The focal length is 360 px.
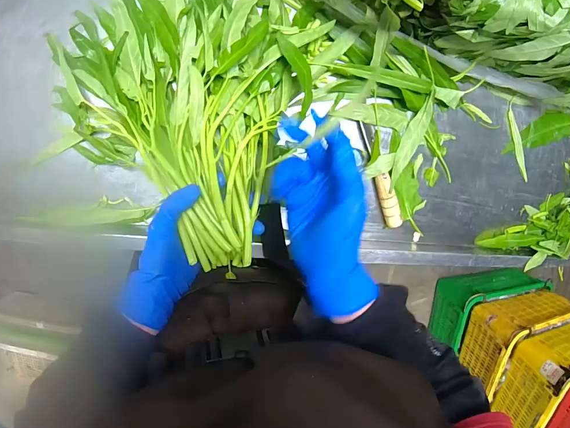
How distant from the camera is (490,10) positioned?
1.031 feet

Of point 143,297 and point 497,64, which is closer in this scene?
point 143,297

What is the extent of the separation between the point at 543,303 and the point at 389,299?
1.304m

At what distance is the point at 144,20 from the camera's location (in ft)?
1.291

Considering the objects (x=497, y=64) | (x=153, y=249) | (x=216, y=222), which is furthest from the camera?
(x=497, y=64)

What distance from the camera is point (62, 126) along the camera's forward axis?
1.339ft

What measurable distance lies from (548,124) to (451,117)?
266 mm

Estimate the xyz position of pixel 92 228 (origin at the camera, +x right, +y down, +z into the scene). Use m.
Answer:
(-0.270, 0.019, 0.448)

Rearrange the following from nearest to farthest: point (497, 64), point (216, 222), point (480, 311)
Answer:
point (216, 222) < point (497, 64) < point (480, 311)

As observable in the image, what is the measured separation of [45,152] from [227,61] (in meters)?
0.284

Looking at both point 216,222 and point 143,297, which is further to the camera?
point 216,222

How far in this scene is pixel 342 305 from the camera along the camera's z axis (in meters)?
0.301

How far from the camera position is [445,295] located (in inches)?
54.02

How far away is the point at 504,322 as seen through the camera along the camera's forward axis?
1025 mm

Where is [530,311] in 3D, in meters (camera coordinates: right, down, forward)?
(0.952, 0.351, 1.081)

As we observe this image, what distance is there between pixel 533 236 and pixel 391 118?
38.2 cm

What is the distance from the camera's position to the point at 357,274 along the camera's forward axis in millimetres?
306

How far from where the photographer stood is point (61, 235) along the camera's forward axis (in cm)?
43.9

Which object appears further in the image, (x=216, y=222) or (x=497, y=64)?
(x=497, y=64)

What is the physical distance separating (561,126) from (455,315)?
3.199 feet

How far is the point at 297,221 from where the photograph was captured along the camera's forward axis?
31.8 centimetres

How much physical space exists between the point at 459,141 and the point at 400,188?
14.0 centimetres

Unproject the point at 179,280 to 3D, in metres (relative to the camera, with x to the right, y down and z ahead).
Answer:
(-0.108, 0.068, 0.351)
